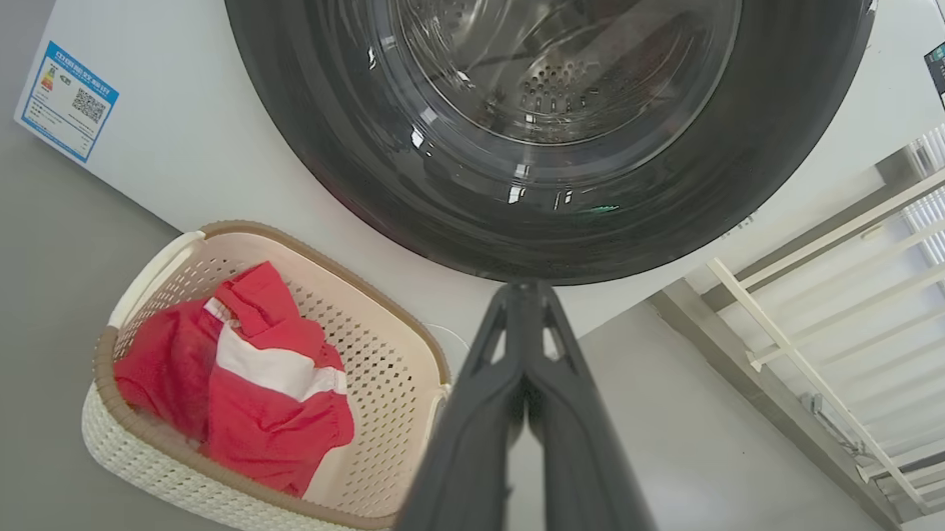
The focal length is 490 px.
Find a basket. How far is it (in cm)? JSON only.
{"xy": [399, 389], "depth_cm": 51.4}
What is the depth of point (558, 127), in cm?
45.4
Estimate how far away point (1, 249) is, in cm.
38.5
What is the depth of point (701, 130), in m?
0.402
